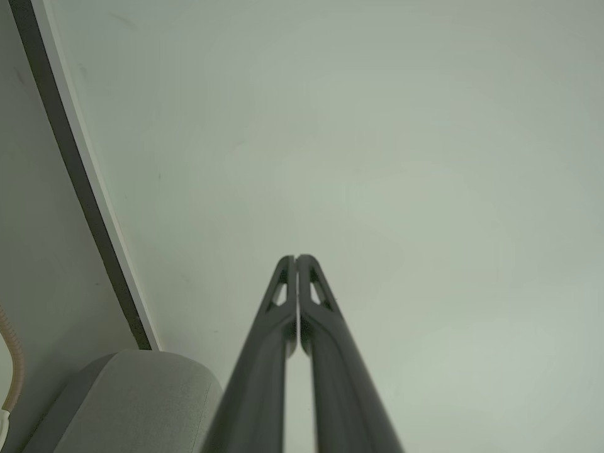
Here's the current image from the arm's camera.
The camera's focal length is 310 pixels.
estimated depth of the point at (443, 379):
0.980 m
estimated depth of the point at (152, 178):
0.651 m
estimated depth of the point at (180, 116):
0.588 m
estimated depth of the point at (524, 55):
0.539 m
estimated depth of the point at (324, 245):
0.732 m
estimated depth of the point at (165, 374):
0.610 m
